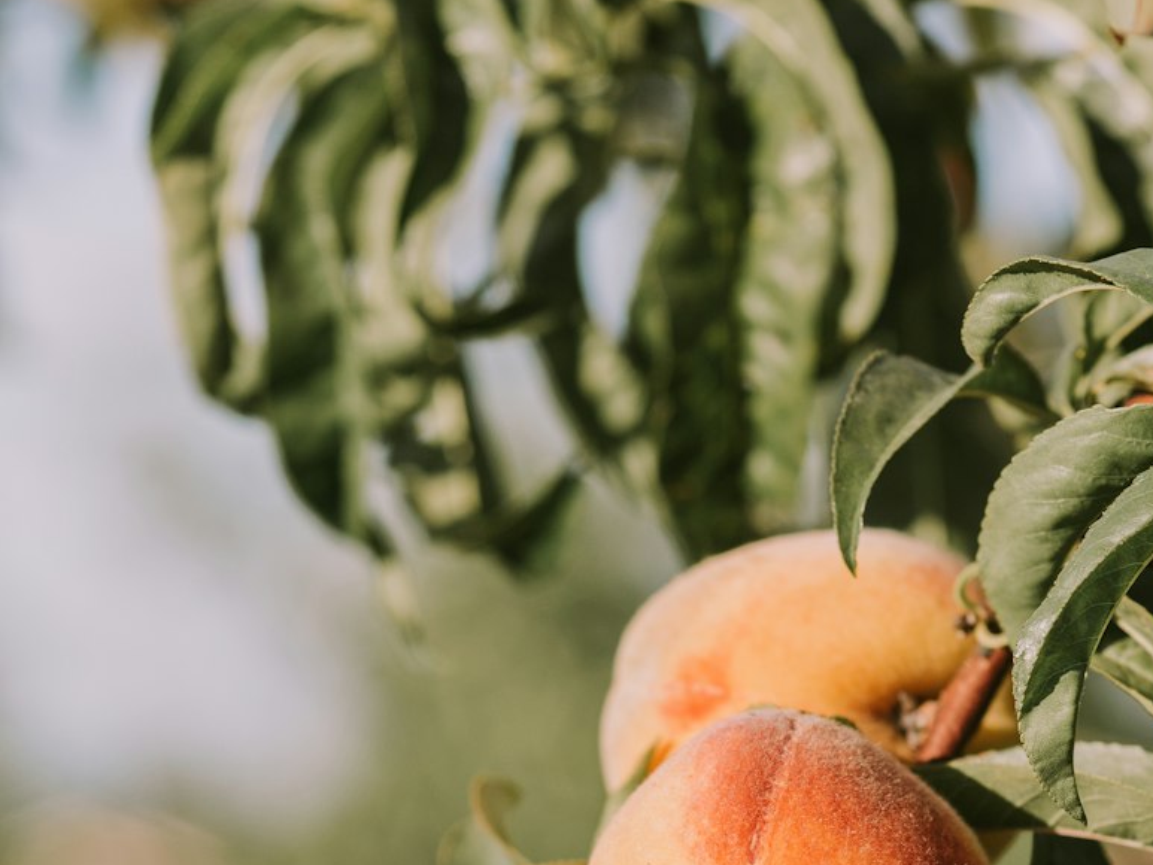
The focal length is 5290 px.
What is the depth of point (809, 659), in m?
0.834
